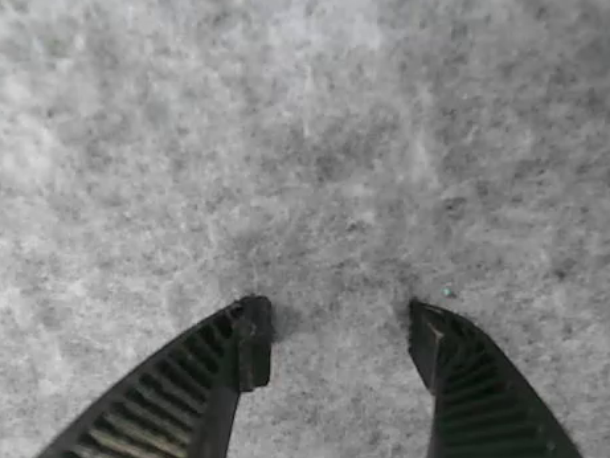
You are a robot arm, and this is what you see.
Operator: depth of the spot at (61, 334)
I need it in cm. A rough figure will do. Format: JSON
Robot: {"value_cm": 12}
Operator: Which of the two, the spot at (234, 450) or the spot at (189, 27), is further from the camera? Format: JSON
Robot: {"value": "spot at (234, 450)"}
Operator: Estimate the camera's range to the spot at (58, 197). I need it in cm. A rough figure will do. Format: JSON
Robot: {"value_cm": 11}
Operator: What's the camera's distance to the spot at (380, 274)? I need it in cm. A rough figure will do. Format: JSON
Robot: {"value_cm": 11}
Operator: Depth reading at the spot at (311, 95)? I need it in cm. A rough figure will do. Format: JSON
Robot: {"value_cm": 10}
